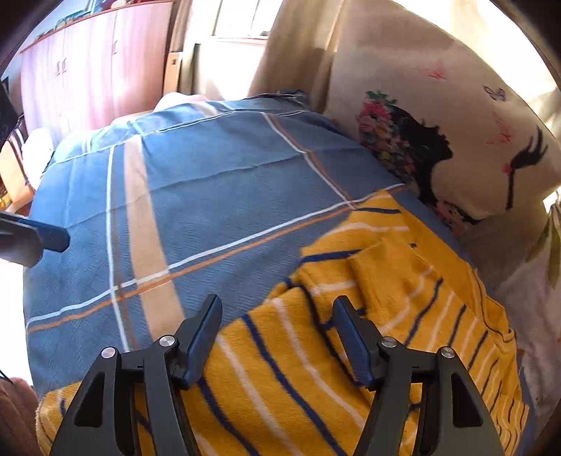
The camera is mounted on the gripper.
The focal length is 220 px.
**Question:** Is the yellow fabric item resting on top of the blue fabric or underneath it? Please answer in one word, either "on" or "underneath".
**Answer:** On

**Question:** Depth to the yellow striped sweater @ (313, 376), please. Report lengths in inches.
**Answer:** About 4.1 inches.

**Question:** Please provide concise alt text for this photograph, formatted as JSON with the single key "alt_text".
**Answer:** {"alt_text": "A black gripper above a yellow striped cloth item lying on a blue checked bed covering, with a printed cream pillow nearby."}

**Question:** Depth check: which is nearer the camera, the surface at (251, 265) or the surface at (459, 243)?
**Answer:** The surface at (251, 265).

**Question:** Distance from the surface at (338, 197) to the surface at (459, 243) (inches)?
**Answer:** About 9.5 inches.

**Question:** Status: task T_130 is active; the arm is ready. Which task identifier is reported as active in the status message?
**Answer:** T_130

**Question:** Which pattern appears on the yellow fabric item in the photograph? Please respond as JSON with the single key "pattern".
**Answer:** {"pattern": "stripes"}

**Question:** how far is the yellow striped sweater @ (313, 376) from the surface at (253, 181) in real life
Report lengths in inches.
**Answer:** About 7.2 inches.

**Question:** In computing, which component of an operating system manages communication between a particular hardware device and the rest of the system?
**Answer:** A device driver

